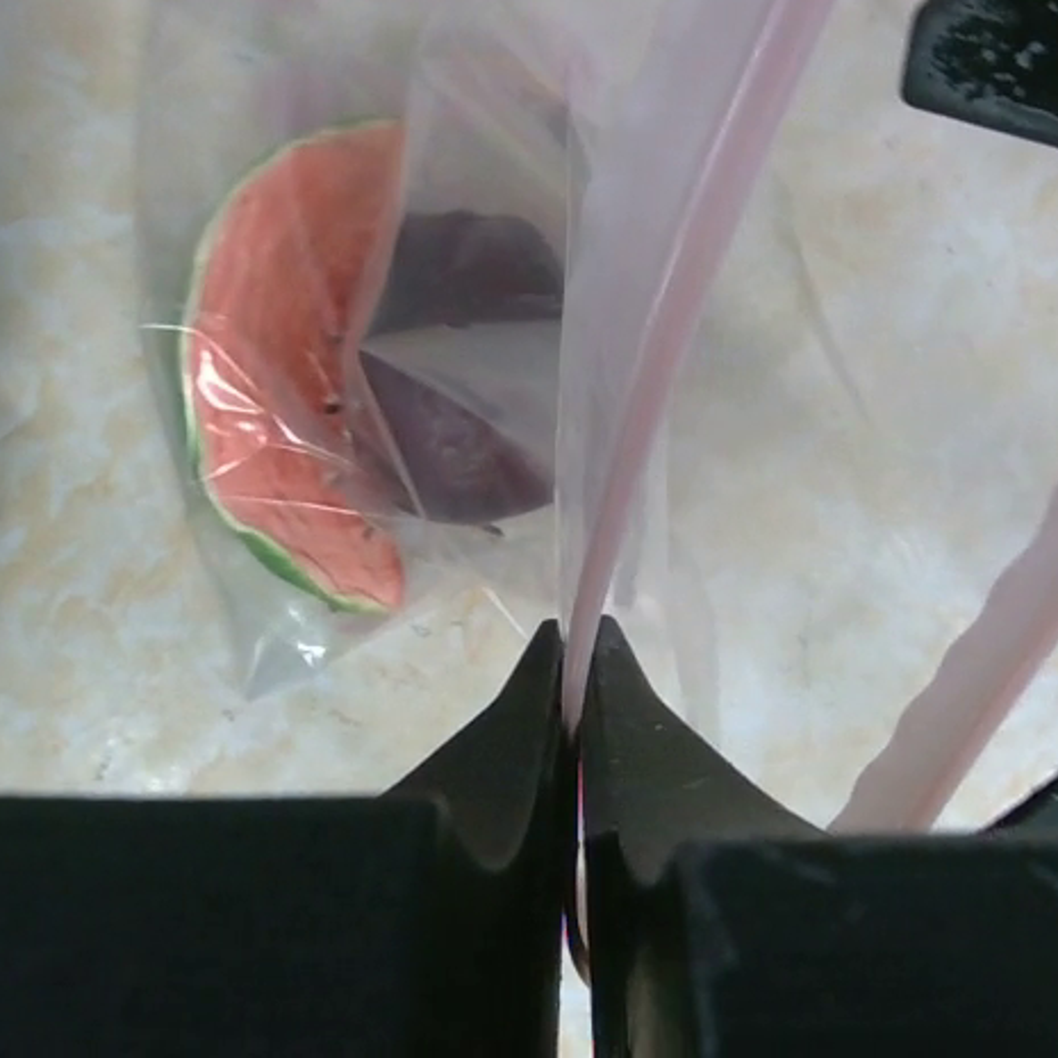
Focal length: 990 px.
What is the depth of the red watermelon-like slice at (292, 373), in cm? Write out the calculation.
Actual size ≈ 13.0 cm
Opposite edges: (292, 144), (292, 583)
Apparent size = 583 - 144 = 439 px
Depth = focal length * actual size / apparent size = 990 * 13.0 / 439 = 29.3 cm
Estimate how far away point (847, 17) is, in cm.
32.8
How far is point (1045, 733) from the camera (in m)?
0.355
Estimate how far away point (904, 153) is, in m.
0.333
